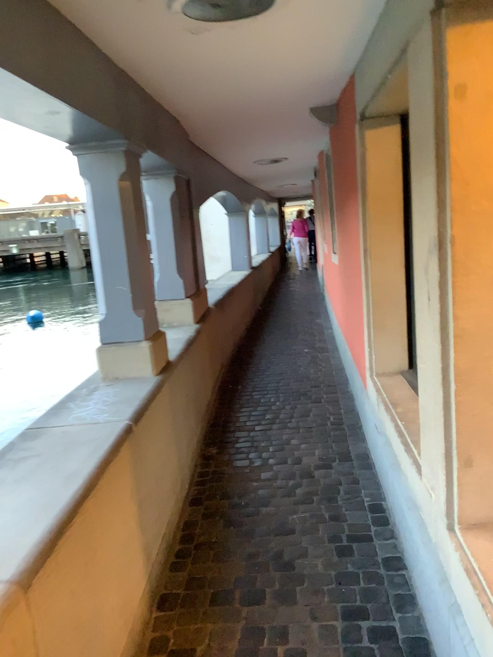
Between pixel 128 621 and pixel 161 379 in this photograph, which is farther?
pixel 161 379

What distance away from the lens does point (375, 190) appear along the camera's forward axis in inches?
115

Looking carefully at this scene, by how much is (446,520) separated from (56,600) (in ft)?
3.41

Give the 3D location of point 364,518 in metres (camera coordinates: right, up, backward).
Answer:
(0.54, -0.90, -2.50)

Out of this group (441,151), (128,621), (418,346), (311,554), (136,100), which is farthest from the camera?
(136,100)

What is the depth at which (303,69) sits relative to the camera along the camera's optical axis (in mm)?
2691

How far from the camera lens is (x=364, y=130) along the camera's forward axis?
9.26 feet

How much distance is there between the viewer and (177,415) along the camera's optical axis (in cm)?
285

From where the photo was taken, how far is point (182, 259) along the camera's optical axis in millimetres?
4047

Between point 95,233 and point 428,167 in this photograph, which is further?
point 95,233

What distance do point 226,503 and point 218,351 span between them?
6.43 feet

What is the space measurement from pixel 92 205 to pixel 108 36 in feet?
2.66

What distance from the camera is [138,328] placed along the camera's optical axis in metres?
2.69

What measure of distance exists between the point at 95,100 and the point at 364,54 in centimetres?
123

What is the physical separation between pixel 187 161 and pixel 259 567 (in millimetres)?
2815

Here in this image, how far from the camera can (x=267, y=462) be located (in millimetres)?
3180

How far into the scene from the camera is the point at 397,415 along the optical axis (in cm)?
254

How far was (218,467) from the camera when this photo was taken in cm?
318

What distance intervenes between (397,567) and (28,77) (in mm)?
2114

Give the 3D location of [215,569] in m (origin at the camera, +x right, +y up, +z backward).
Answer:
(-0.12, -1.02, -2.26)

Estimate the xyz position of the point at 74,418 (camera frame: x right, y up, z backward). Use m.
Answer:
(-0.66, -0.37, -2.12)

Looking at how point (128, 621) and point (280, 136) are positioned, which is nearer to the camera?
point (128, 621)

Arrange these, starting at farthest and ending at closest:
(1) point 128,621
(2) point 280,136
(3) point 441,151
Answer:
(2) point 280,136
(1) point 128,621
(3) point 441,151
